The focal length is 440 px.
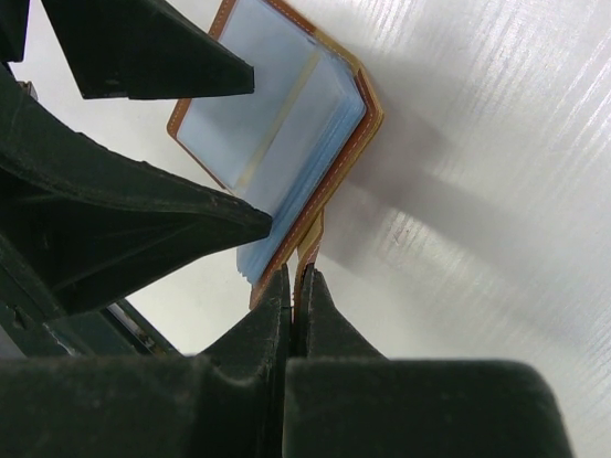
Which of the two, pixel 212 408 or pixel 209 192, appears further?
pixel 209 192

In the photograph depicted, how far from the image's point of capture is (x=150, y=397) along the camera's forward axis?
33 millimetres

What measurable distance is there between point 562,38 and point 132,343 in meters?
0.34

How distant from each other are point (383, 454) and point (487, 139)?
0.17 metres

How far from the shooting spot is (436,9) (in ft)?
0.59

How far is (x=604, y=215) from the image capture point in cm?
16.0

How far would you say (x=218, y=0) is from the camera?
0.780ft

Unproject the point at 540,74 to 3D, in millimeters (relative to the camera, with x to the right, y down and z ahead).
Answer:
(91, -60, 163)

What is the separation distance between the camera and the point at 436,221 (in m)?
0.20

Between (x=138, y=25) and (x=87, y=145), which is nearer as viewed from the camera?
(x=87, y=145)

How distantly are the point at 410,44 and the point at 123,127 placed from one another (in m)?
0.21

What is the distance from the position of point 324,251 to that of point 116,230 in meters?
0.12

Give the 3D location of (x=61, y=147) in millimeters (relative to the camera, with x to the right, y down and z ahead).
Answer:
(-55, -19, 99)

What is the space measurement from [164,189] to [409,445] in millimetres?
114

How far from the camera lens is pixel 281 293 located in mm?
119

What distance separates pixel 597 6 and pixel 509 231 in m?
0.09

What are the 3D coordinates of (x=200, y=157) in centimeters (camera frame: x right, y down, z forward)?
(-6.2, -4.2, 25.7)

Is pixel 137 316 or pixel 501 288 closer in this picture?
pixel 501 288

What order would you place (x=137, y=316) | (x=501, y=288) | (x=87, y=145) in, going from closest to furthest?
(x=87, y=145), (x=501, y=288), (x=137, y=316)

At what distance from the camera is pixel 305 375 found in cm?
3.4

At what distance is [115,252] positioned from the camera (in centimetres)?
14.0

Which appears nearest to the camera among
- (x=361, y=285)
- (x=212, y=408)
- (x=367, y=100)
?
(x=212, y=408)

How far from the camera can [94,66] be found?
7.18 inches
